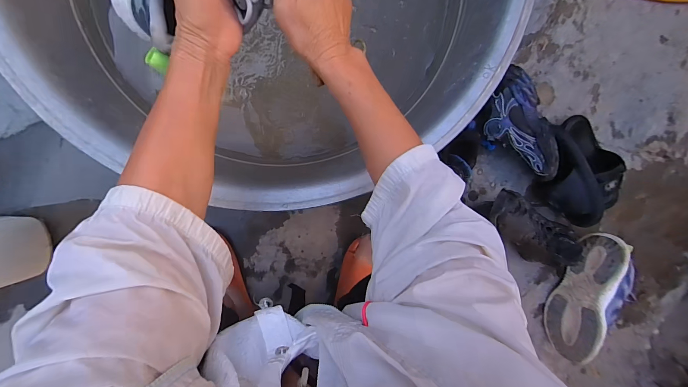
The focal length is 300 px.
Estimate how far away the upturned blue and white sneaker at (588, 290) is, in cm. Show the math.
Opposite edges: (621, 238), (558, 352)
Physical size parallel to the image plane ≈ 32.6 cm
Size in pixels = √((621 - 558)² + (352 - 238)²) = 130 px
Distance from the camera = focal length × physical size / size in pixels = 300 × 32.6 / 130 = 75.2 cm
